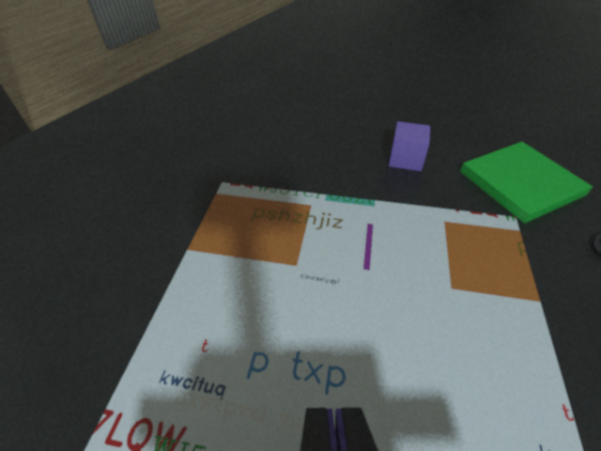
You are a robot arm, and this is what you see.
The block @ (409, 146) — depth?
~26.7 cm
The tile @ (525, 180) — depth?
~25.8 cm
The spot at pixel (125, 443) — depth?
~15.8 cm
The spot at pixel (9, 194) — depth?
~27.0 cm
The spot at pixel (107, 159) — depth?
~29.7 cm
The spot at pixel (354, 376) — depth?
~17.6 cm
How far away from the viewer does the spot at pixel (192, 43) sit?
~233.6 cm
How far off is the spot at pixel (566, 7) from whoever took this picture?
~52.4 cm
